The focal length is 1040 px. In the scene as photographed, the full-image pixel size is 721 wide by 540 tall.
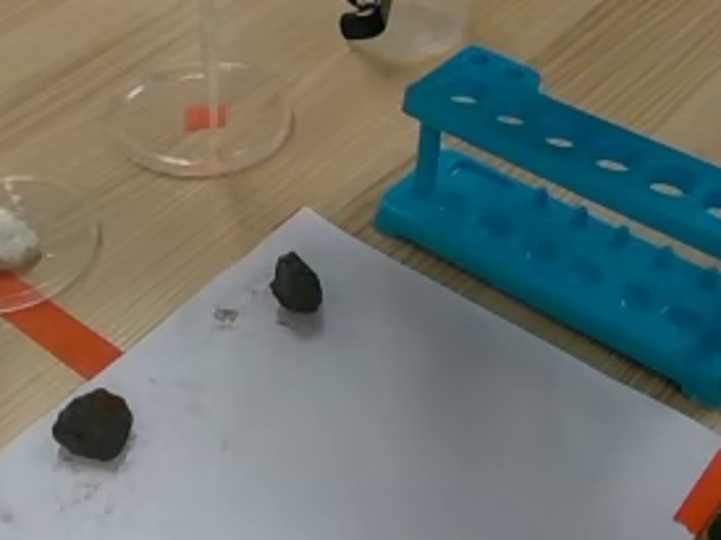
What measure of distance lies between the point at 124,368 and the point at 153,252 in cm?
6.9

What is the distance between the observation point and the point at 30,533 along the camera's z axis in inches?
13.57

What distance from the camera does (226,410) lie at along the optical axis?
39.2cm

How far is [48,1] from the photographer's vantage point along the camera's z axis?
2.010 ft

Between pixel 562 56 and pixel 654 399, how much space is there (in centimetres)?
24.2

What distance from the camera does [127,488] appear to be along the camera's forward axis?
36.2cm

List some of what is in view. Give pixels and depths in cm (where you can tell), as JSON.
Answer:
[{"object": "pipette", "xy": [208, 1]}, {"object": "dish", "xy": [200, 119], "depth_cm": 52.8}]

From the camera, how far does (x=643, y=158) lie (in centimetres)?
39.6

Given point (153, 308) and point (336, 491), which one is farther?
point (153, 308)

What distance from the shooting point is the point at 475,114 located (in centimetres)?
41.3

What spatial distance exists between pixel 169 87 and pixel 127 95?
2.3 cm

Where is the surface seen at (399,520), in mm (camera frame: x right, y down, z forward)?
(13, 88, 361)

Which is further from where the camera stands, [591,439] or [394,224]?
[394,224]

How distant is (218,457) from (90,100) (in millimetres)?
246

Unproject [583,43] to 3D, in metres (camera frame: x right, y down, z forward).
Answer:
(0.120, -0.124, 0.596)

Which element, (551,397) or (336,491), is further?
(551,397)

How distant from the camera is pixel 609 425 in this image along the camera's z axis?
0.399 m

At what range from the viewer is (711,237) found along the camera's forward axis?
36.9 cm
